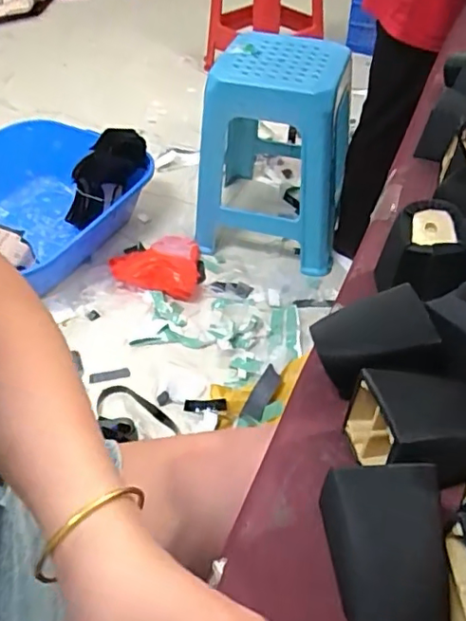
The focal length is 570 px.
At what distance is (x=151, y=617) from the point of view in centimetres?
21.9

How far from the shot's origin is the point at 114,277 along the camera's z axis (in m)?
1.441

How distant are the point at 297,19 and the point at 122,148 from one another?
1.082 meters

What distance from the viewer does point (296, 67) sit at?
1.290 meters

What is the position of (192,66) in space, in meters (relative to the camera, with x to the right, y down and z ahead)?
(-0.154, -0.933, 2.182)

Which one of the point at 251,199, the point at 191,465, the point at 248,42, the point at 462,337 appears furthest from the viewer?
the point at 251,199

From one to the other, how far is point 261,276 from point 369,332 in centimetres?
109.3

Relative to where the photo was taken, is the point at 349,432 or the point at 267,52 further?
the point at 267,52

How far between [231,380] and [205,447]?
0.769 meters

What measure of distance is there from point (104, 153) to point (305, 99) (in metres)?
0.572

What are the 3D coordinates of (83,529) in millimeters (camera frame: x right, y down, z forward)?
(-63, 92, 243)

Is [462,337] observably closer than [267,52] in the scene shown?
Yes

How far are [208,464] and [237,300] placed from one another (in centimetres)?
96.8

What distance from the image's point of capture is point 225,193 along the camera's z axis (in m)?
1.755

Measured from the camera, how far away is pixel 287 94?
48.03 inches

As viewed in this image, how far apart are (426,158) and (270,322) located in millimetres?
800

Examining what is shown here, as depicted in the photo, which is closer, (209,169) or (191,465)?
(191,465)

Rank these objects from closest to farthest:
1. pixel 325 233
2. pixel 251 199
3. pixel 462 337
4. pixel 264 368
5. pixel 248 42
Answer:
pixel 462 337, pixel 264 368, pixel 248 42, pixel 325 233, pixel 251 199

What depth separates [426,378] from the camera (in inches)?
13.61

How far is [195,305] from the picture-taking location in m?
1.411

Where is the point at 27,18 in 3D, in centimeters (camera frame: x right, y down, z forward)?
(-87.6, -125.3, 246.2)

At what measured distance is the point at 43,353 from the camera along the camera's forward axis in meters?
0.311

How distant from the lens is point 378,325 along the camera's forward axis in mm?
381
